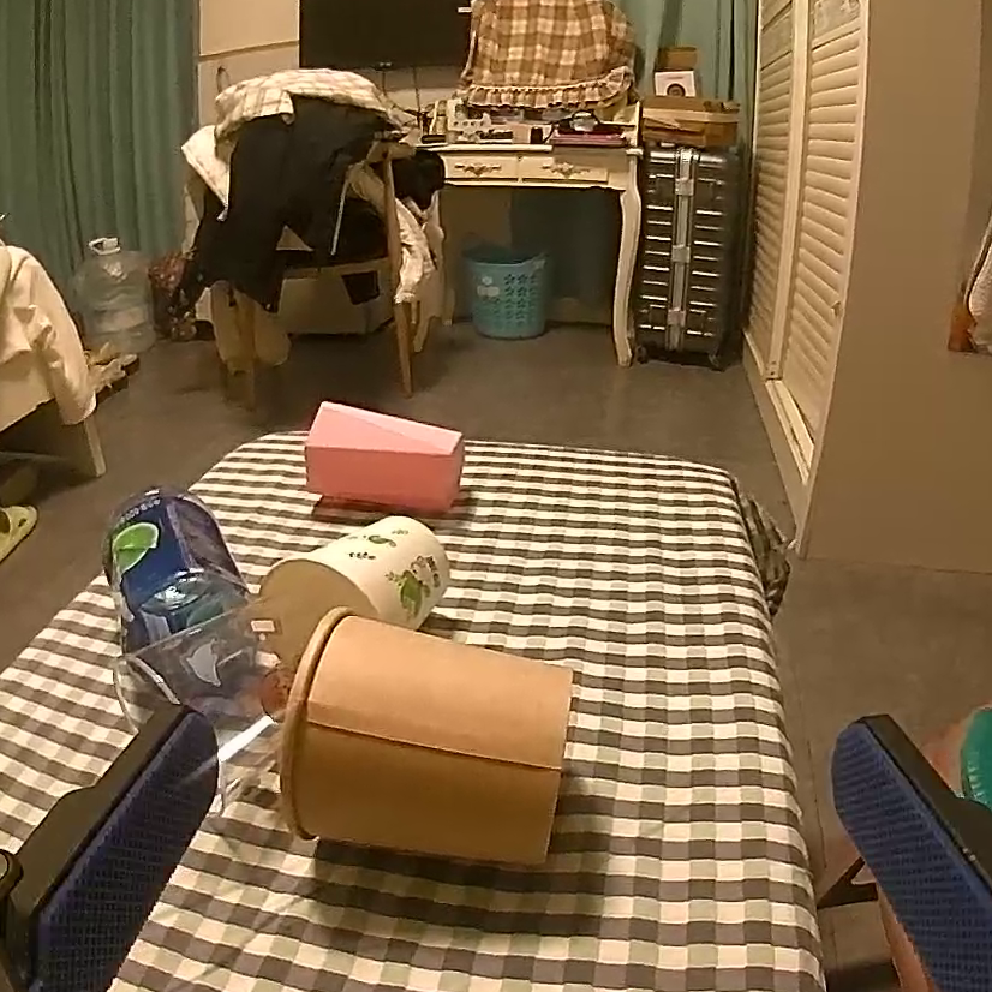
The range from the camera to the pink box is 457 millimetres.
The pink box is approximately 58 millimetres in width.
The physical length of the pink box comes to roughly 99 millimetres.
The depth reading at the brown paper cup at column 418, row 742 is 212 millimetres.
